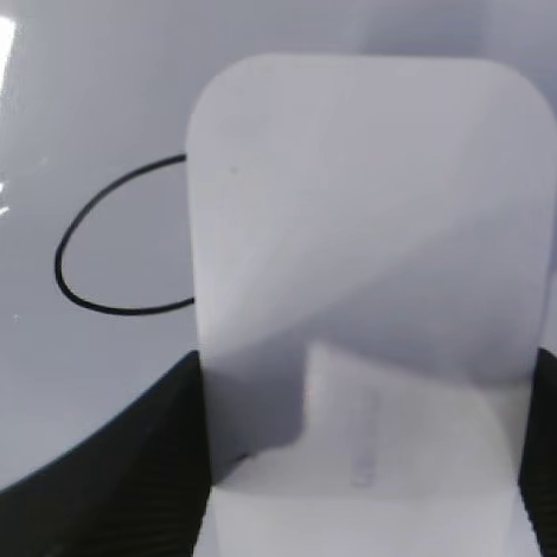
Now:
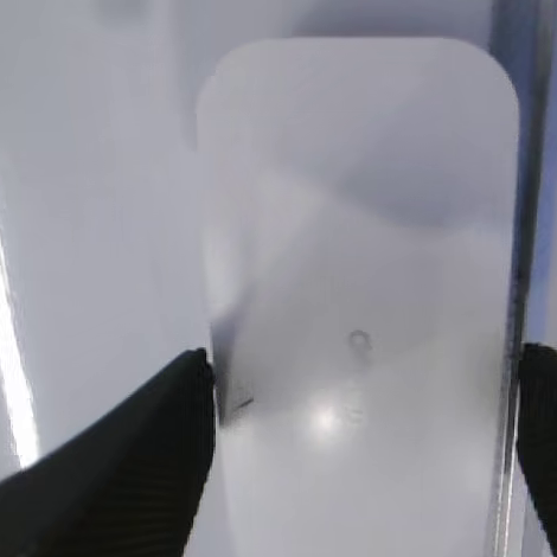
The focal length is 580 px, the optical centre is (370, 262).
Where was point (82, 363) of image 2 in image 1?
out of view
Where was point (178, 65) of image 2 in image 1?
out of view
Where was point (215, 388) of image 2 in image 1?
on the gripper
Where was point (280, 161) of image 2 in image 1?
out of view
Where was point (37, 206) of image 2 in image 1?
out of view
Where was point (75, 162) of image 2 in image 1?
out of view
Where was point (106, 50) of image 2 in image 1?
out of view
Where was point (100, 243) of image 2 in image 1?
out of view
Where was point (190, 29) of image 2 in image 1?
out of view
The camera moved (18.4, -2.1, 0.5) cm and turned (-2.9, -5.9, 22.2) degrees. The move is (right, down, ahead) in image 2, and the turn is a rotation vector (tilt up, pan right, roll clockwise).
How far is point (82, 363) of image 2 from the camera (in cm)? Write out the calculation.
Same point in image 1: out of view, so can't triangulate
Depth: about 16.8 cm
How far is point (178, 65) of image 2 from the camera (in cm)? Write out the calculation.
Same point in image 1: out of view, so can't triangulate
Depth: about 14.1 cm
